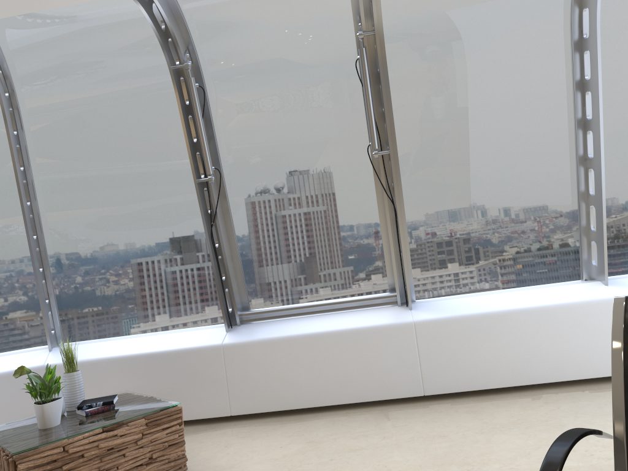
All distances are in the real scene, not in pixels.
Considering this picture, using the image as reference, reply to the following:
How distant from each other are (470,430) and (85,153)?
370 centimetres

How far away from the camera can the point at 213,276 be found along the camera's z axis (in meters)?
4.82

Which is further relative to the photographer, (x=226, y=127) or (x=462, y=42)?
(x=226, y=127)

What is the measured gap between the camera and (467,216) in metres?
4.52

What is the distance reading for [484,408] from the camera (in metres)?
3.85

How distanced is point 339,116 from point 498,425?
2557 millimetres

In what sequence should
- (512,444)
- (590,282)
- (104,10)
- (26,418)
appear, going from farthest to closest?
(590,282)
(104,10)
(26,418)
(512,444)

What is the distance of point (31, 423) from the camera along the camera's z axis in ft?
11.2

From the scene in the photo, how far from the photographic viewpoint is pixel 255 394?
14.2 feet

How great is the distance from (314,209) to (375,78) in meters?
1.17

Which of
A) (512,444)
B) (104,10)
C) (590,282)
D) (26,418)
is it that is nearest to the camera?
(512,444)

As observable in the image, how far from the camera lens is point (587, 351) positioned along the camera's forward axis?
4.08m

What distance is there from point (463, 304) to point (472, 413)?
894mm

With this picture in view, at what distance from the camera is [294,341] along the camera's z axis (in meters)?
4.32

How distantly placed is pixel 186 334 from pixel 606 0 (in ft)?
13.8

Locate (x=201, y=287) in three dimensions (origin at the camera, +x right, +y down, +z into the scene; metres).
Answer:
(-1.00, 0.46, 4.85)

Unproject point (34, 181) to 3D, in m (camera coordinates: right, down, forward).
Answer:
(-2.42, -0.47, 4.71)

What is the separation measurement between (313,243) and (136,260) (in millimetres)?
1588

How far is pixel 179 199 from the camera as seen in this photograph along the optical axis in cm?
466

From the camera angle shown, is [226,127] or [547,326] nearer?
[547,326]

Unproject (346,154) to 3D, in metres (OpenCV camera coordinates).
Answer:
(0.27, -0.66, 4.47)

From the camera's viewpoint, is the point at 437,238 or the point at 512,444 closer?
the point at 512,444

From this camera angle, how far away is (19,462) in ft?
9.20
